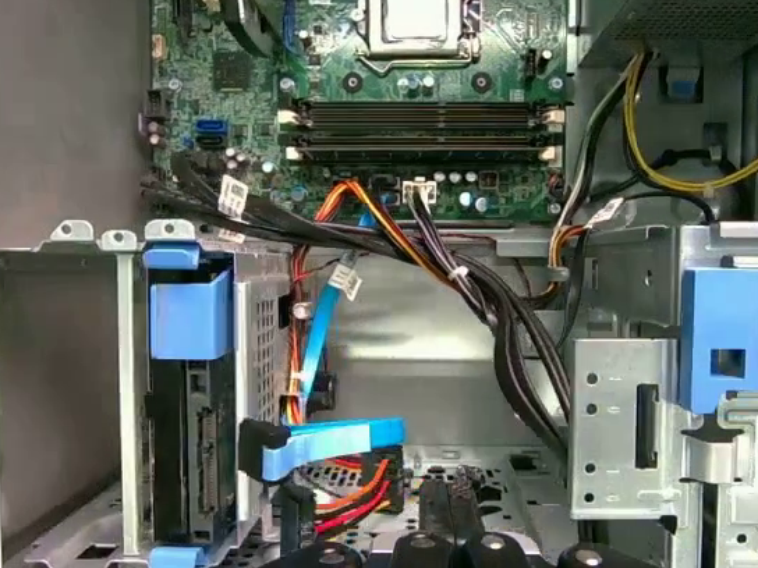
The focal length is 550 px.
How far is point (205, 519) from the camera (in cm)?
19.0
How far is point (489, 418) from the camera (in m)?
0.341
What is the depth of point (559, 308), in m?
0.302
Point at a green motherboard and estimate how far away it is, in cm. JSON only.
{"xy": [316, 66], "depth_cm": 32.3}
